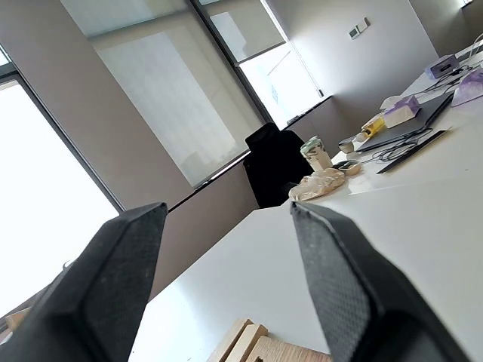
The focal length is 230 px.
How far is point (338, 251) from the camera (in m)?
0.06
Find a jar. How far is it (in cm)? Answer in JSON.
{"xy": [314, 152], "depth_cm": 83.2}
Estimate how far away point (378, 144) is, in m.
0.82
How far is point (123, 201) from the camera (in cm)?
134.6
